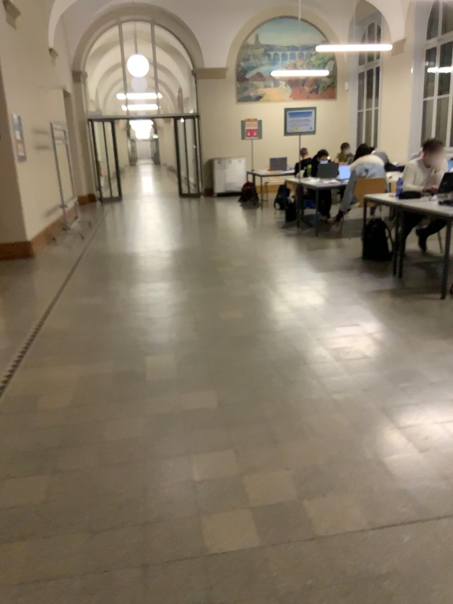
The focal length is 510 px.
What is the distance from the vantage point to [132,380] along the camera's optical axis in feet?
9.92

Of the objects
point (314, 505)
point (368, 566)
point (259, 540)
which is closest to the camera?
point (368, 566)

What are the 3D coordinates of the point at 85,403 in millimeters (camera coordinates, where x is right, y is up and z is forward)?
(-766, -589, 2754)

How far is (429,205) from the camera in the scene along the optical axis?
4801mm

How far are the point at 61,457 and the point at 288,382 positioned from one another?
132 centimetres

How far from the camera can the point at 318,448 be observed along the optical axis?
2311mm

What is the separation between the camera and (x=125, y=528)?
72.5 inches

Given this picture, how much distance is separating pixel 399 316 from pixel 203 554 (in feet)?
9.18

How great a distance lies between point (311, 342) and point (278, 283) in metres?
1.45

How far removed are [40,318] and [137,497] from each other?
8.17 feet

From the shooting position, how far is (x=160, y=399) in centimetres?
280

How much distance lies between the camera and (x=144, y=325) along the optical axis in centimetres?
392

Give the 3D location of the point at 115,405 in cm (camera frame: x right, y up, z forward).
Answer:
(-59, -60, 272)

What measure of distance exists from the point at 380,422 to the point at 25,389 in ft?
6.48

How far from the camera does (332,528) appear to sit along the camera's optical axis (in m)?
1.82

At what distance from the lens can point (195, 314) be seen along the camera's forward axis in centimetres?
416

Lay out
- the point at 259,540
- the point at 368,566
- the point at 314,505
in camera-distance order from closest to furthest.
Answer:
the point at 368,566 → the point at 259,540 → the point at 314,505

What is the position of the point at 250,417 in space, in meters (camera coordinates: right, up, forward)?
(0.13, -0.62, 2.58)

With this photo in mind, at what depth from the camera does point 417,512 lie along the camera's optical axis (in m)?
1.89

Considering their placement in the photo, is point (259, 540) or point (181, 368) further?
point (181, 368)

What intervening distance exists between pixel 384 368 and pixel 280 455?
3.76ft

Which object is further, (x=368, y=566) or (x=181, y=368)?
(x=181, y=368)
